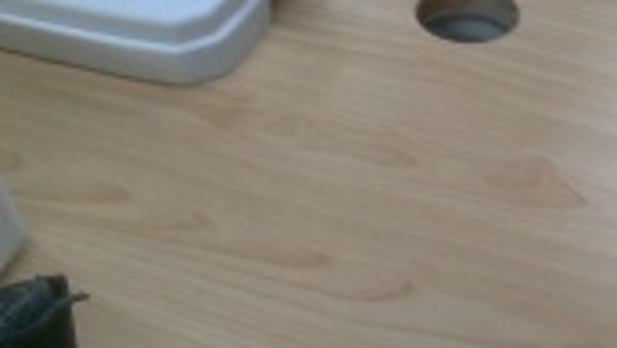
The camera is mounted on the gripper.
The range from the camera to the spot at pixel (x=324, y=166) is 0.308 meters.
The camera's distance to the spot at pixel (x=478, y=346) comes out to 0.243 meters.
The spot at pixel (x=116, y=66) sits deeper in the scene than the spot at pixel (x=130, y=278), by 0.076 meters.
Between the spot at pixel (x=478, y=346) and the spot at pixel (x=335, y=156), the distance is 0.102 meters.
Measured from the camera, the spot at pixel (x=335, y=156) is 0.311 meters away.
